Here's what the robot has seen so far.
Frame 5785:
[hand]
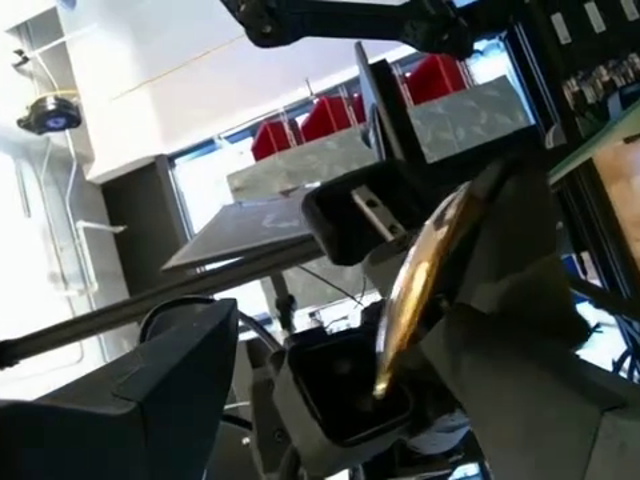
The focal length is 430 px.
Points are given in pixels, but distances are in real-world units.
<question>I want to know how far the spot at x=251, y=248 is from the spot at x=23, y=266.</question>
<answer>About 118.8 inches.</answer>
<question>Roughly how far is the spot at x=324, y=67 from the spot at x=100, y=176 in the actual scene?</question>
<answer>About 87.4 inches.</answer>
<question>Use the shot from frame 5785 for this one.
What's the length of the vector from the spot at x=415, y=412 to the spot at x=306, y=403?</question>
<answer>About 1.9 inches.</answer>
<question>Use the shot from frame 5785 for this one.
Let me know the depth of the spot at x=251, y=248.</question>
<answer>About 30.0 inches.</answer>
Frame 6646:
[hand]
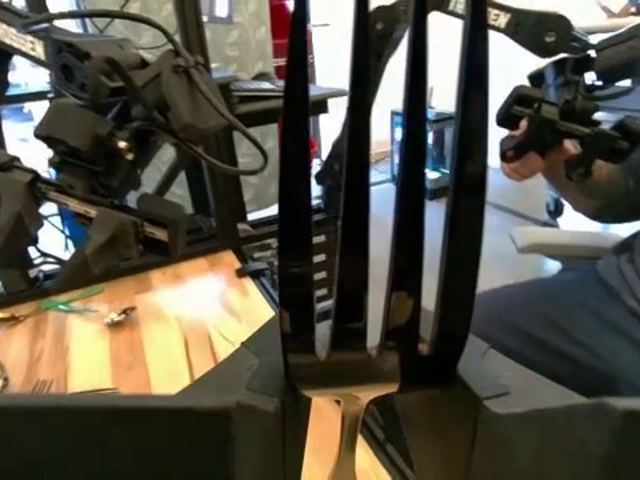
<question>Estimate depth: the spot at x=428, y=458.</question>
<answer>About 3.0 inches.</answer>
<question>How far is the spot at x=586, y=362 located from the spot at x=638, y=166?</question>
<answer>About 13.5 inches.</answer>
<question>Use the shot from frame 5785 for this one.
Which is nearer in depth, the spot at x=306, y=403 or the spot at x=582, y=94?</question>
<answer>The spot at x=306, y=403.</answer>
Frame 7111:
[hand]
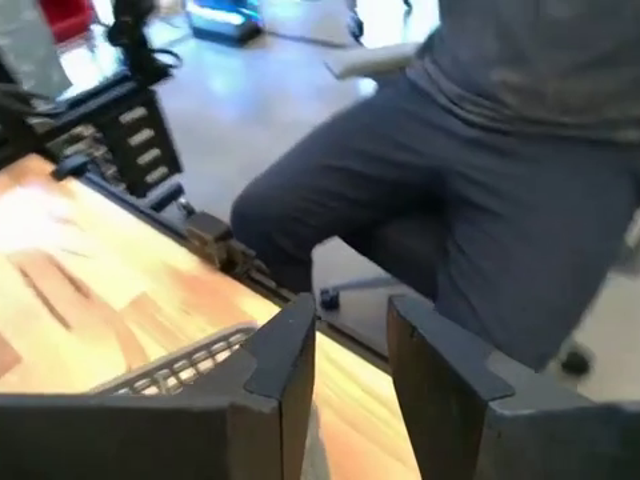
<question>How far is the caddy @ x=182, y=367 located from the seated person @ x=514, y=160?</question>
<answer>About 22.5 inches.</answer>
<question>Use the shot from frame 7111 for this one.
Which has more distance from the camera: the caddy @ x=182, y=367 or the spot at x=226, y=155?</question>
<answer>The spot at x=226, y=155.</answer>
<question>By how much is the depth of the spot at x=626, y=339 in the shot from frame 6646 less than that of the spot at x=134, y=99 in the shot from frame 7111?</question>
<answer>6.9 inches.</answer>
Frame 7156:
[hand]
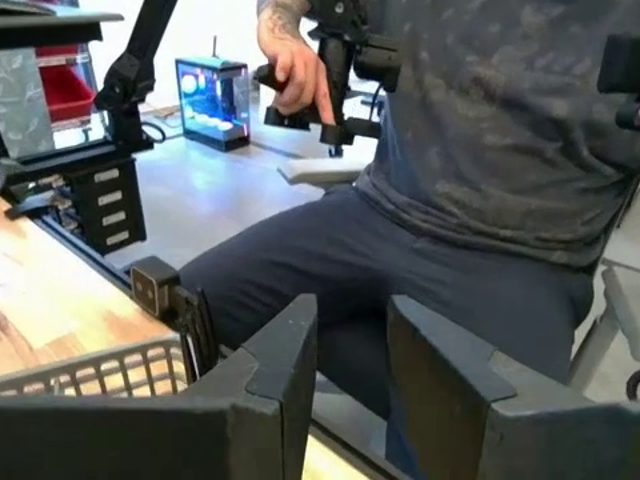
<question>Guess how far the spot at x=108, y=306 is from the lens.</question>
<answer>About 18.0 inches.</answer>
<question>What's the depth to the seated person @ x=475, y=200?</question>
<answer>About 26.8 inches.</answer>
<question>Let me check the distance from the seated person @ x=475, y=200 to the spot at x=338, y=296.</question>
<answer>About 10.6 inches.</answer>
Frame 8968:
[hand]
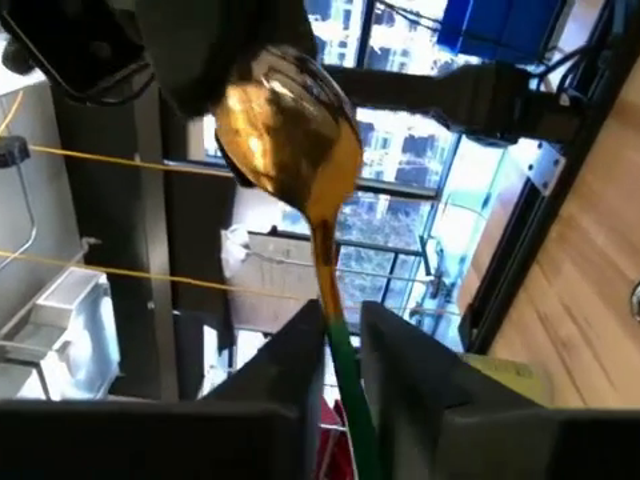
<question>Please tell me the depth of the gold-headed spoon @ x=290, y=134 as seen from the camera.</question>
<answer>About 4.0 inches.</answer>
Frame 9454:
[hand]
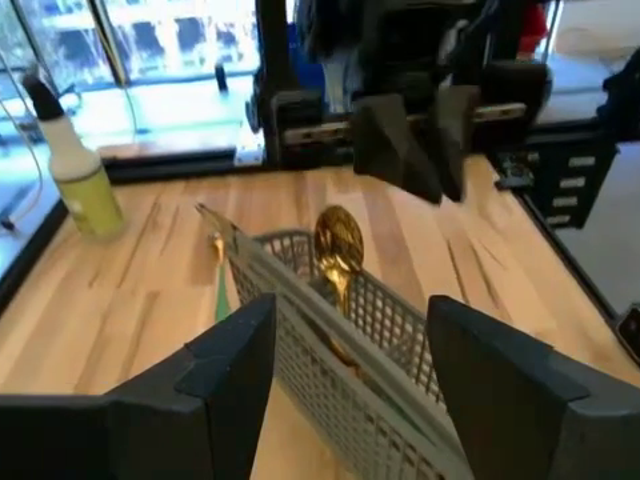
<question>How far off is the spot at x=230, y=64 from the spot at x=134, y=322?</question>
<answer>About 121.6 inches.</answer>
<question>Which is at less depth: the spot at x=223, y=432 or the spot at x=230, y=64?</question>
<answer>The spot at x=223, y=432.</answer>
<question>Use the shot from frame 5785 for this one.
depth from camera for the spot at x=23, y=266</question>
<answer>About 118.2 inches.</answer>
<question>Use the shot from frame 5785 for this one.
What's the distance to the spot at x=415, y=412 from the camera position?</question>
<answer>About 7.5 inches.</answer>
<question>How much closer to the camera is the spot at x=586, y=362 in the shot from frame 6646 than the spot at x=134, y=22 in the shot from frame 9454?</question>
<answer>92.7 inches.</answer>
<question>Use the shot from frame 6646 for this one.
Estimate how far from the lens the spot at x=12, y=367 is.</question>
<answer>About 23.0 inches.</answer>
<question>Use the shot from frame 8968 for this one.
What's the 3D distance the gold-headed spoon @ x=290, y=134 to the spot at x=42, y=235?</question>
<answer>About 154.2 inches.</answer>
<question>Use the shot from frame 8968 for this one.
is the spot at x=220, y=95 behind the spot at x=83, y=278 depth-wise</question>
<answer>No.</answer>
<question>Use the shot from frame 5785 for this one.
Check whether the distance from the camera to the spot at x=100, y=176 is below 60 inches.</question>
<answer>No.</answer>
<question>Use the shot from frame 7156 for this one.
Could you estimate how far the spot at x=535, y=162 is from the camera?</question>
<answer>About 25.1 inches.</answer>
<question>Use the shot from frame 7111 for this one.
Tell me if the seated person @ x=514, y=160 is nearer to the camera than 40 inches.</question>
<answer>Yes.</answer>
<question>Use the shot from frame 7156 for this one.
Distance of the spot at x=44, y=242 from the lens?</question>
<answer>About 22.3 inches.</answer>
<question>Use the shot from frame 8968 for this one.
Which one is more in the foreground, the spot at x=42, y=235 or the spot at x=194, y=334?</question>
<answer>The spot at x=42, y=235.</answer>
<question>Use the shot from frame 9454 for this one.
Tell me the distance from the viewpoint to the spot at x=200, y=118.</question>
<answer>About 110.0 inches.</answer>
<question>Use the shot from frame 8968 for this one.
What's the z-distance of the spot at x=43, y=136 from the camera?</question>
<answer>About 126.8 inches.</answer>
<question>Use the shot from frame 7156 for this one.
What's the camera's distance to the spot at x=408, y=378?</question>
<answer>About 3.1 inches.</answer>
